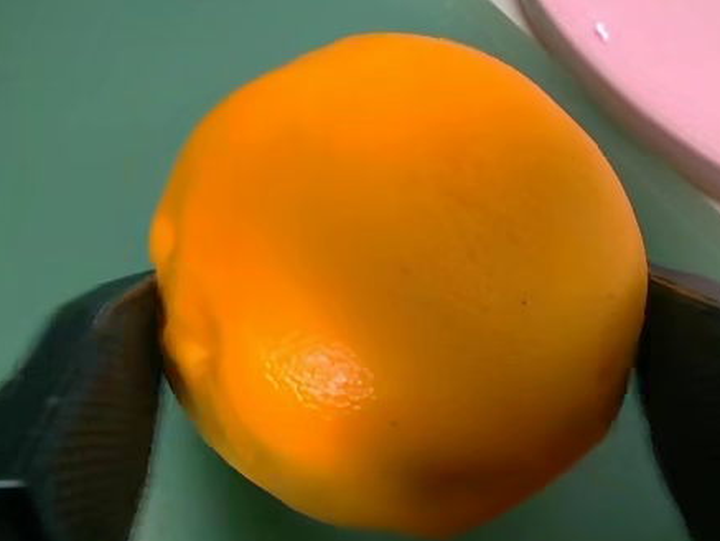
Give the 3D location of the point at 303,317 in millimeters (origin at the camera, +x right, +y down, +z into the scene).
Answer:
(-6, 5, 73)

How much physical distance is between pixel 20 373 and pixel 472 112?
60mm

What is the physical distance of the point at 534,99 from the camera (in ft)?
0.287

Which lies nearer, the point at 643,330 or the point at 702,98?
the point at 643,330

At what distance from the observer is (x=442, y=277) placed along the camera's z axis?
0.242 feet

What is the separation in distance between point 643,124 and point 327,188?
0.373ft

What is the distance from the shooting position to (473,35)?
17.3 centimetres

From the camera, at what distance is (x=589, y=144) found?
8.9cm

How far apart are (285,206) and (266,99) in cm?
1.7

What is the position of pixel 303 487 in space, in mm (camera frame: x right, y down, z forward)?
(-6, 25, 75)

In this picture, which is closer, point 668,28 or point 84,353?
point 84,353

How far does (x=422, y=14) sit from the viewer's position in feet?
0.571

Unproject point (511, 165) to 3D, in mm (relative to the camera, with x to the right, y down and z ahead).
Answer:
(19, -13, 80)

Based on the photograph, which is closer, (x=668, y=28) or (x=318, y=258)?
(x=318, y=258)

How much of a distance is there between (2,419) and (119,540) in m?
0.022

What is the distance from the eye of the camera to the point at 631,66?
172mm

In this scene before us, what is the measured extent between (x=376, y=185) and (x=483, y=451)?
0.105 ft

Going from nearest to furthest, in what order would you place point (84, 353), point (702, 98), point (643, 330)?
point (84, 353) → point (643, 330) → point (702, 98)

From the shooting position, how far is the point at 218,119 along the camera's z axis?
0.085 metres

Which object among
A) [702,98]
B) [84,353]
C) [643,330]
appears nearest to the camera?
[84,353]

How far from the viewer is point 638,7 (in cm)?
18.2

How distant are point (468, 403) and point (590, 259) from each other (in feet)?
0.077

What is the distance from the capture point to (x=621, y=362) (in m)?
0.081
